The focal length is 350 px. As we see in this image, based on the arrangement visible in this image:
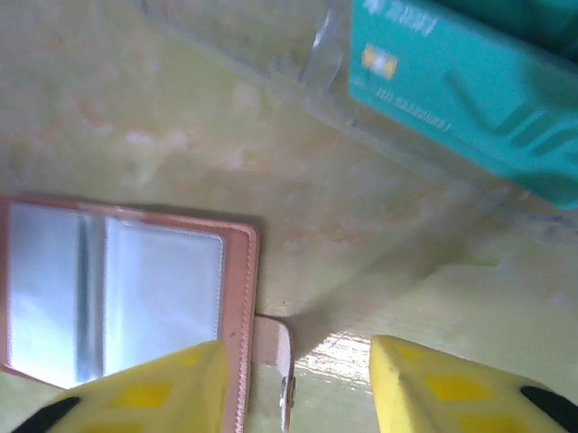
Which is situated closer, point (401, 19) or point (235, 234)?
point (401, 19)

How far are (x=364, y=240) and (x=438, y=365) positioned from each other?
2.88 inches

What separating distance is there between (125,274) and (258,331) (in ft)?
0.239

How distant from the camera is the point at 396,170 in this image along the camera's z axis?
0.136 meters

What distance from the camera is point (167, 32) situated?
0.161 metres

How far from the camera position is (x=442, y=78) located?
96mm

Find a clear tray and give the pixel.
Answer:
(298, 77)

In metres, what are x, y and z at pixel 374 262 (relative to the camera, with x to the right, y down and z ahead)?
(0.033, 0.018, 0.142)

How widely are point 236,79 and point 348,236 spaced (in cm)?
8.3

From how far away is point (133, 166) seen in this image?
0.173 meters

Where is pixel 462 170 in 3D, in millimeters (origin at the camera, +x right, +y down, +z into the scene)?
(63, -17, 129)

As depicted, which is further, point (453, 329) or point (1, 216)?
point (1, 216)

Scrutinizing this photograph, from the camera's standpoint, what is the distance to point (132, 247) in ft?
0.562

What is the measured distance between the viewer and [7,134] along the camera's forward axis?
0.197 meters

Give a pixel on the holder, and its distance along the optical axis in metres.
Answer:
(117, 298), 0.175 metres

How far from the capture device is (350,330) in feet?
0.482

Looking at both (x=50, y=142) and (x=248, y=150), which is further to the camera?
(x=50, y=142)

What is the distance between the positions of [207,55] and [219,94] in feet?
0.061

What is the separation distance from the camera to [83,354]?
0.610ft
